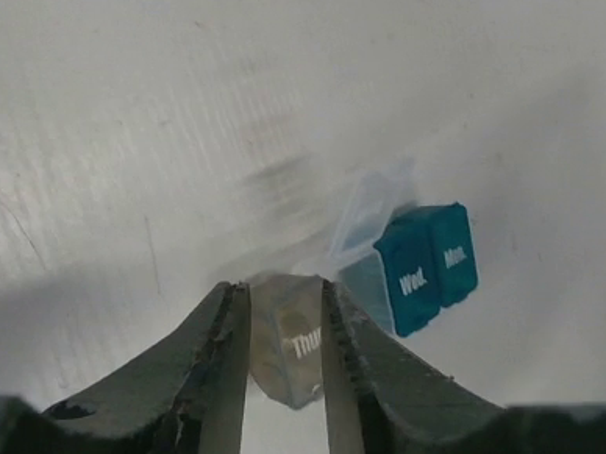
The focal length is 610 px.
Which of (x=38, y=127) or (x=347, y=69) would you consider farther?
(x=347, y=69)

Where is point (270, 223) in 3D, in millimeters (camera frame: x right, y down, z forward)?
(-11, -1, 216)

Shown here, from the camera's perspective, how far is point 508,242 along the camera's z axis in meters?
0.329

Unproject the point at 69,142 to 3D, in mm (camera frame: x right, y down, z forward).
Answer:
(-64, -23, 166)

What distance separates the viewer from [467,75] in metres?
0.301

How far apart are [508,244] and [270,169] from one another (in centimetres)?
16.8

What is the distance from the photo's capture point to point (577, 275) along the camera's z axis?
0.388m

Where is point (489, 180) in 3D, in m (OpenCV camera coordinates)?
(0.095, -0.024, 0.316)

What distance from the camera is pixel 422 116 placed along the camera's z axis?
276mm

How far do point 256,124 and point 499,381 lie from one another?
0.658 ft

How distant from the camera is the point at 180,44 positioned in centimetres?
18.9

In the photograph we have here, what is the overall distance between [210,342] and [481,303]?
0.237m

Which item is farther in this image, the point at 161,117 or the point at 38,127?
the point at 161,117

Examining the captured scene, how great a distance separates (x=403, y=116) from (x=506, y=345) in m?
0.143

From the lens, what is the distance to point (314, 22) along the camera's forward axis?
0.229 m

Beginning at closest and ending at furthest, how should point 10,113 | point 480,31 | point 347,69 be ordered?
point 10,113
point 347,69
point 480,31

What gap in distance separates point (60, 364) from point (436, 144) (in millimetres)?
190

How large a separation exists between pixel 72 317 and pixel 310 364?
7.6cm

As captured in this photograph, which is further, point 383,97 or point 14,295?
point 383,97

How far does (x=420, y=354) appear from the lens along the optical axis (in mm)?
277

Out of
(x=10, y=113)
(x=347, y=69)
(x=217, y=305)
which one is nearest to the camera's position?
(x=217, y=305)

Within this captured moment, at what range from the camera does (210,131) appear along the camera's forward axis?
7.78 inches

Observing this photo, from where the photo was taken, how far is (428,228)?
24.4 centimetres
